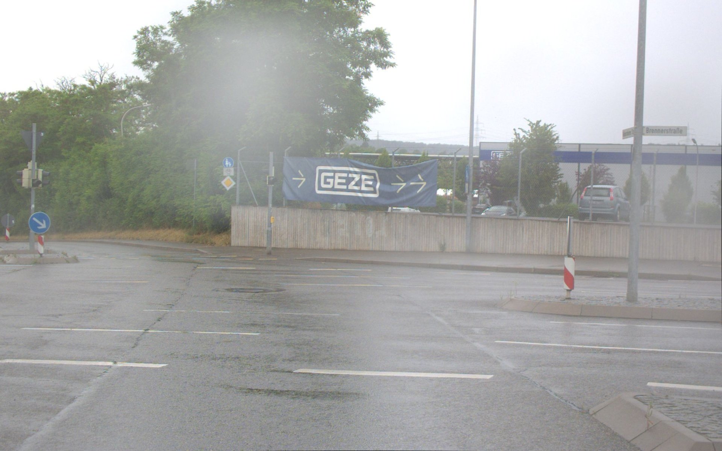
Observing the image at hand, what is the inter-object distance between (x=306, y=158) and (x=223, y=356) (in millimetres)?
32127

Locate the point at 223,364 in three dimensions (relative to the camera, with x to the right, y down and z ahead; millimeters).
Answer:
(-1300, 1380, 12447)

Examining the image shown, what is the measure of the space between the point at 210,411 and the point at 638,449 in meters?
3.18

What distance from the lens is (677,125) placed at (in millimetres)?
19704

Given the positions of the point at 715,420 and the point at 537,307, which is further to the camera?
the point at 537,307

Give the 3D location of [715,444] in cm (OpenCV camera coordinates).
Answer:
(211, 132, 763)

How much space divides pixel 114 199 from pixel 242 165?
3411 cm

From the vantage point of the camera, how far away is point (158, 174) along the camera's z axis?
232 ft

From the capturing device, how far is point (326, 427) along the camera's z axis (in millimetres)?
8871

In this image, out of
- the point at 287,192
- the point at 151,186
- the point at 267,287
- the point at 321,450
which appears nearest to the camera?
the point at 321,450

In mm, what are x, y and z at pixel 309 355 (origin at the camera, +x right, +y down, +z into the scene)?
(-500, 1367, 13169)

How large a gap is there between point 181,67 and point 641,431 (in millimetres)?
49668

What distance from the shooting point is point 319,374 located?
1177cm

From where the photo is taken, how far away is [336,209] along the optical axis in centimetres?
4373

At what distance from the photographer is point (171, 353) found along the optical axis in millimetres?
13473

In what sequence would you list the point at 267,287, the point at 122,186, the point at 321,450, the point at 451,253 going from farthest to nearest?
the point at 122,186
the point at 451,253
the point at 267,287
the point at 321,450

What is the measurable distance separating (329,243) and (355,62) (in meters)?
7.80

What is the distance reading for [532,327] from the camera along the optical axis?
16.7 meters

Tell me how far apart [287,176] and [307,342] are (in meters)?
35.1

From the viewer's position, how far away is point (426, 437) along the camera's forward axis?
27.9ft

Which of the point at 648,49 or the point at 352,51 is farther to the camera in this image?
the point at 352,51

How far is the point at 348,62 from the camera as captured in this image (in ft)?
158

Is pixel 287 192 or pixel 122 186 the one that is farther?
pixel 122 186
